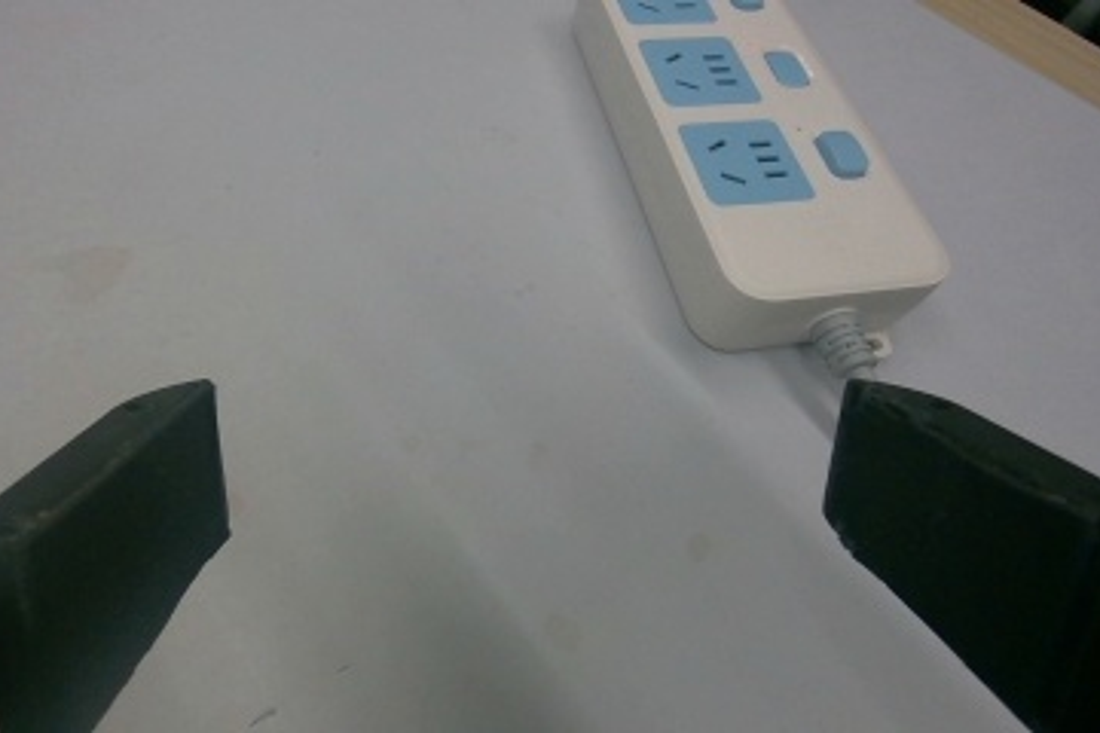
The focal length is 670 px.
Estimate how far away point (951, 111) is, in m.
0.268
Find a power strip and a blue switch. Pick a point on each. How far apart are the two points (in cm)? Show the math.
Power strip: at (799, 242), depth ≈ 18.7 cm
Blue switch: at (838, 145), depth ≈ 20.4 cm
Difference in the image plane ≈ 4.0 cm
Depth difference = 20.4 - 18.7 = 1.7 cm
Total distance = √(difference in the image plane² + depth difference²) = √(4.0² + 1.7²) = 4.3 cm
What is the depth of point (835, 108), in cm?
21.7
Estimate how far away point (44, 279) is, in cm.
19.5
